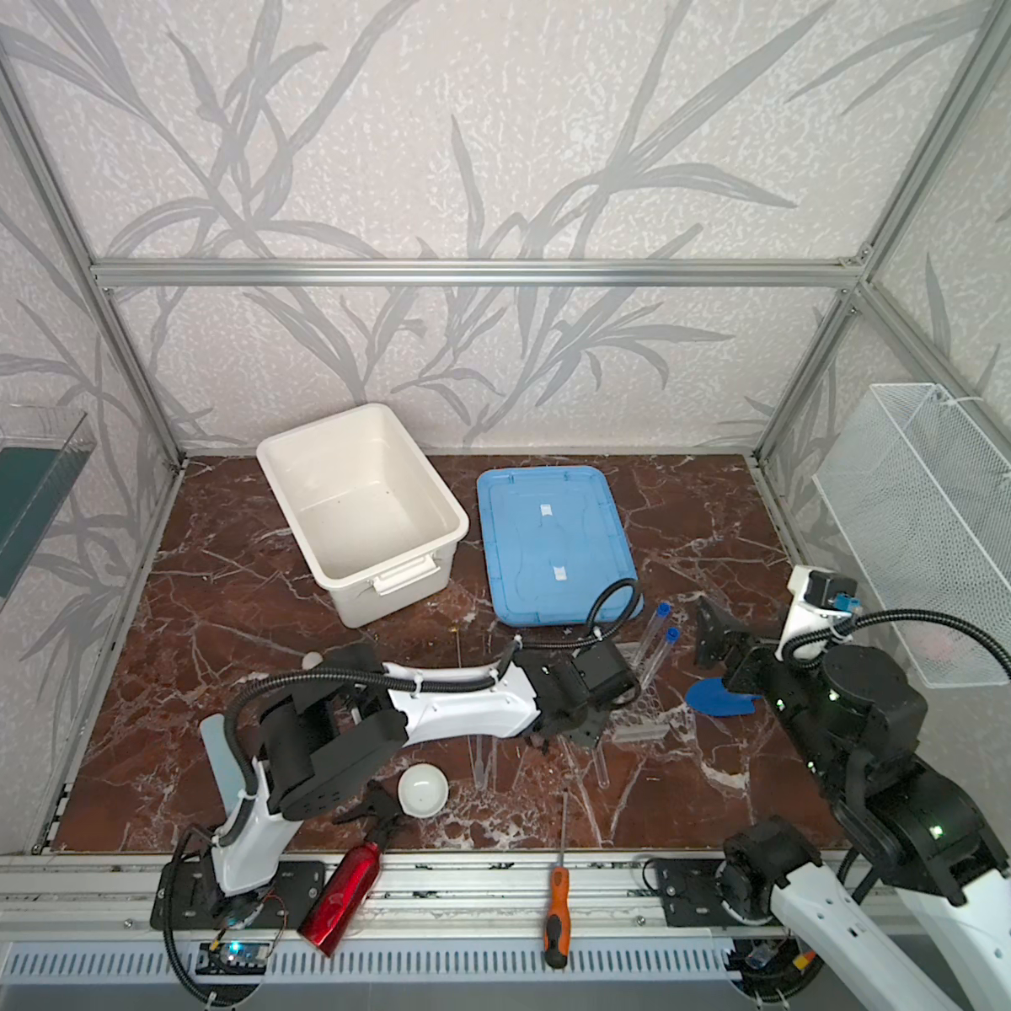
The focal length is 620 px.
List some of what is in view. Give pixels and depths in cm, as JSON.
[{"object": "orange handled screwdriver", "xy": [557, 924], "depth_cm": 71.3}, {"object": "white plastic storage bin", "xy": [381, 527], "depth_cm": 111.8}, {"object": "small white bowl", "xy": [422, 788], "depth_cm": 82.5}, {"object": "red spray bottle", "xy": [337, 906], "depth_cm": 70.8}]
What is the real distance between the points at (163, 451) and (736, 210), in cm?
108.5
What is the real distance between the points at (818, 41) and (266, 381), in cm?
94.1
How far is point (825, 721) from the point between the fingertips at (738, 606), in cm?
20.0
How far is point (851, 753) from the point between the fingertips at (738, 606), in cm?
21.9
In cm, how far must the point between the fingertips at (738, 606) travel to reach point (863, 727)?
22.1
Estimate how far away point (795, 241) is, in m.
0.96
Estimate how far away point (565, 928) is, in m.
0.71
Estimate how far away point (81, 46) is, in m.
0.75
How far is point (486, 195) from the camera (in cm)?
90.3
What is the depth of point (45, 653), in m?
0.89
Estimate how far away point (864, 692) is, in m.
0.47
